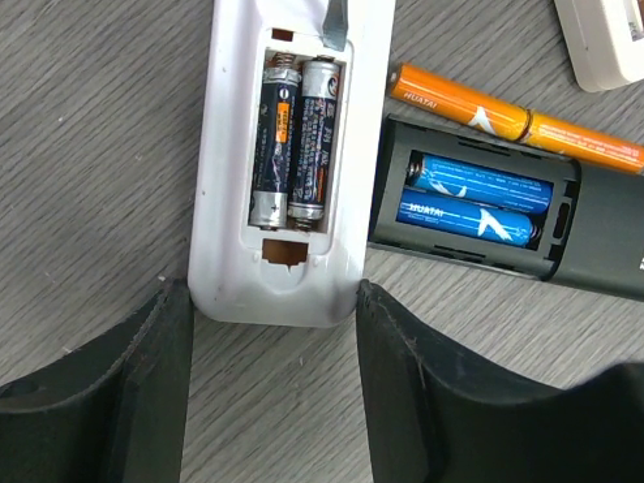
**Question:** Depth check: is the surface at column 396, row 386 in front of the surface at column 545, row 246 from the camera's point of view? Answer yes or no.
**Answer:** yes

**Question:** What depth does the camera see the surface at column 65, row 257 at?
**Answer:** 14.2 cm

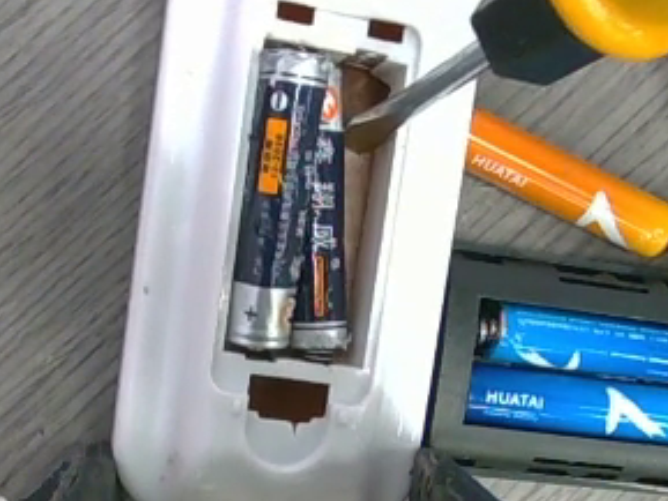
**Question:** What depth does the camera see the surface at column 384, row 326 at?
**Answer:** 13.9 cm

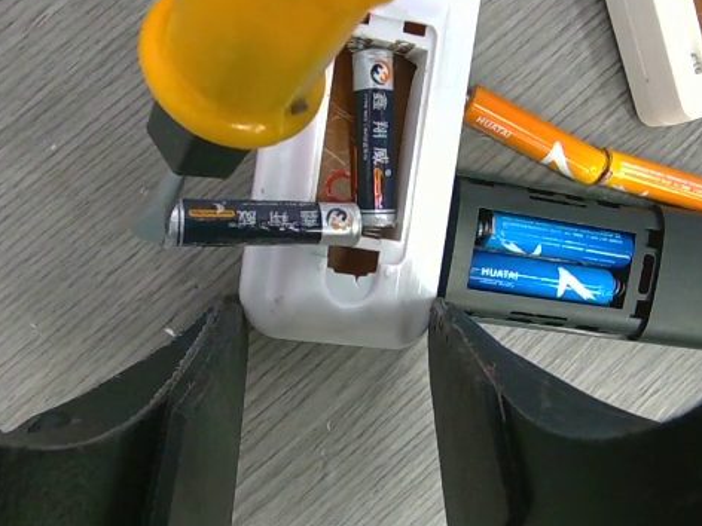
**Question:** What depth does the camera see the surface at column 500, row 168 at?
**Answer:** 16.2 cm

